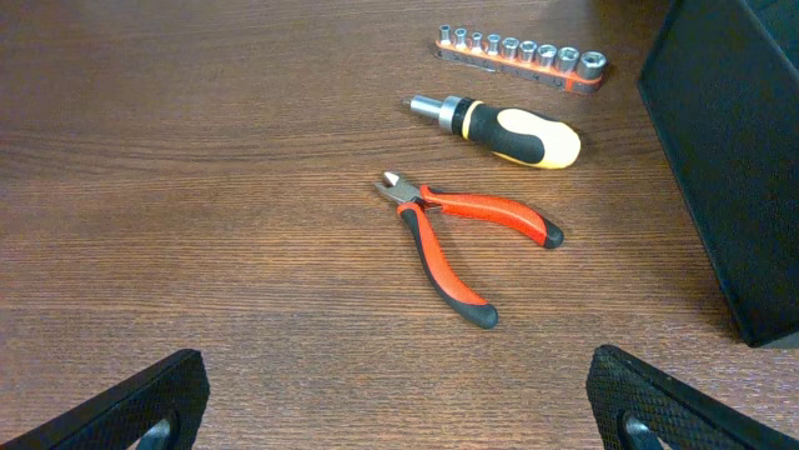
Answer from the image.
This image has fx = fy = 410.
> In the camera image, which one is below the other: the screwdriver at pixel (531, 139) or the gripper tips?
In the camera image, the gripper tips are below the screwdriver at pixel (531, 139).
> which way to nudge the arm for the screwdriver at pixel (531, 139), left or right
Right, no doubt.
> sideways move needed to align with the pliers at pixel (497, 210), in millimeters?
For the pliers at pixel (497, 210): 53 mm right.
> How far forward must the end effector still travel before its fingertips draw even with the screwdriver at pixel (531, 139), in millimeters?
Around 153 mm forward.
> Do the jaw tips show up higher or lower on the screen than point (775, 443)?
In the photo, the jaw tips appear higher than point (775, 443).
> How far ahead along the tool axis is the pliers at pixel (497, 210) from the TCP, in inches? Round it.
About 5 in.
